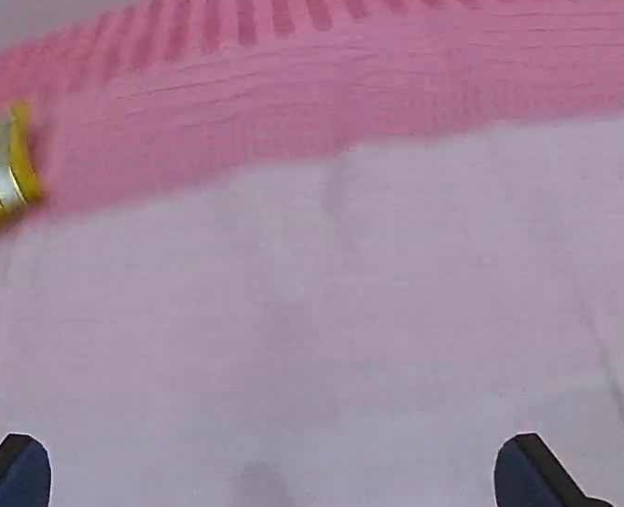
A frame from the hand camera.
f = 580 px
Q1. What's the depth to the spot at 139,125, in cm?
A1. ~31.9 cm

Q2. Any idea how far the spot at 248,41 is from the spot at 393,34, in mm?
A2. ~95 mm

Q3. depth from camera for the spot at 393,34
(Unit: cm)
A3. ~33.7 cm

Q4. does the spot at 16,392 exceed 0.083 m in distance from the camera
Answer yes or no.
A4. yes

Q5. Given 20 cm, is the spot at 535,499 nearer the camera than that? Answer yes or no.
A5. yes

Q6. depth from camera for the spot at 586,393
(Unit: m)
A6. ~0.167 m

